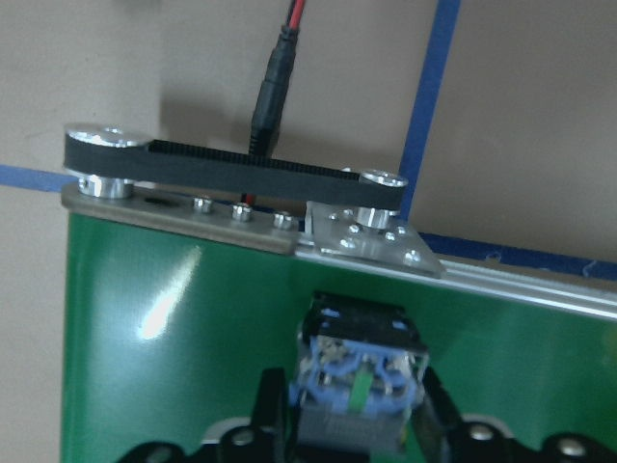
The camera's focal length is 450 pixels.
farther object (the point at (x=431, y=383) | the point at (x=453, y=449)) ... the point at (x=431, y=383)
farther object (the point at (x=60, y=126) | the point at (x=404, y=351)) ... the point at (x=60, y=126)
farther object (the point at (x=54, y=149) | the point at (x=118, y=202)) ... the point at (x=54, y=149)
